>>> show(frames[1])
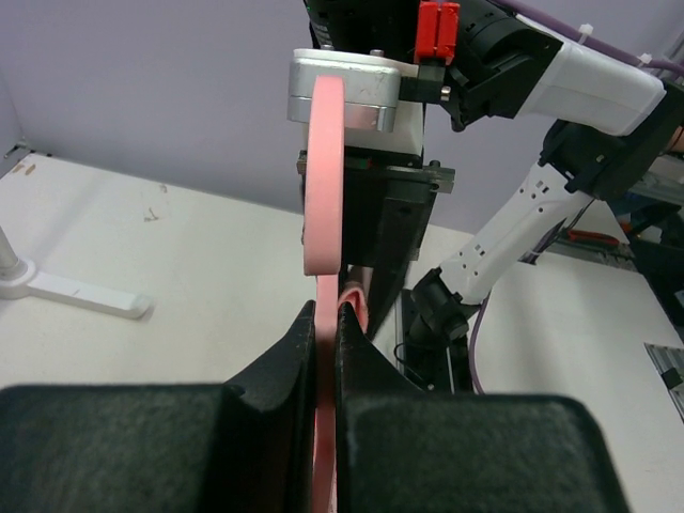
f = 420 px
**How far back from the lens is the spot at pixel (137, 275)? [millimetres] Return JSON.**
{"answer_mm": 637}

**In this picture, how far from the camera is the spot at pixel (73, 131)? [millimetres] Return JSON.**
{"answer_mm": 782}

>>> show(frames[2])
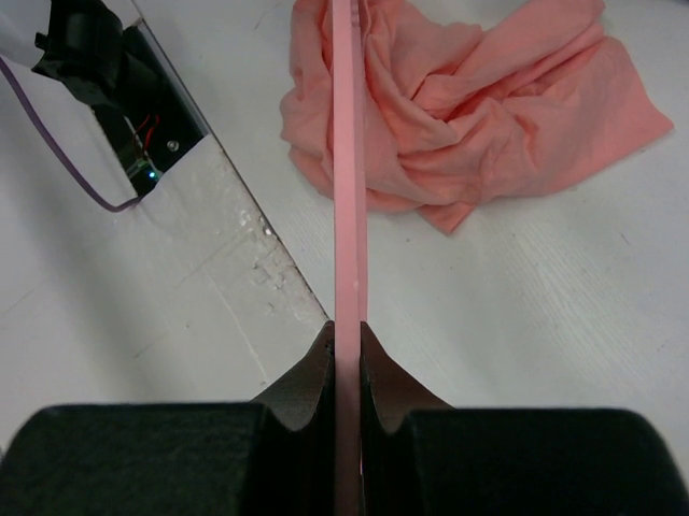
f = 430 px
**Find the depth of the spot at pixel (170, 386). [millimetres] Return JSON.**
{"answer_mm": 493}

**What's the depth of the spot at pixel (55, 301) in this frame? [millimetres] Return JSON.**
{"answer_mm": 552}

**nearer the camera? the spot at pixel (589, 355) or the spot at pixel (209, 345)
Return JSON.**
{"answer": "spot at pixel (589, 355)"}

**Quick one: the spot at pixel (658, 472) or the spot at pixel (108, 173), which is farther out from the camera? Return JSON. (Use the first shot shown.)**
{"answer": "spot at pixel (108, 173)"}

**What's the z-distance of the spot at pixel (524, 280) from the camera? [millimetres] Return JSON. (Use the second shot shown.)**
{"answer_mm": 399}

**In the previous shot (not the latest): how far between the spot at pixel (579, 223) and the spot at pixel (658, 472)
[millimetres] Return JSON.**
{"answer_mm": 605}

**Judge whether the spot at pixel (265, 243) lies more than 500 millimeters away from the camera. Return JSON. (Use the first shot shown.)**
{"answer": true}

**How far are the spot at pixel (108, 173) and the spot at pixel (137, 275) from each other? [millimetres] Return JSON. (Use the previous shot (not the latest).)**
{"answer_mm": 262}

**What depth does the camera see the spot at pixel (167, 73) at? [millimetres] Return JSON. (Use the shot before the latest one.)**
{"answer_mm": 697}

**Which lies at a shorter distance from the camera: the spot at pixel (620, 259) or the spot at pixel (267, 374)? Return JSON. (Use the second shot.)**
{"answer": "spot at pixel (620, 259)"}

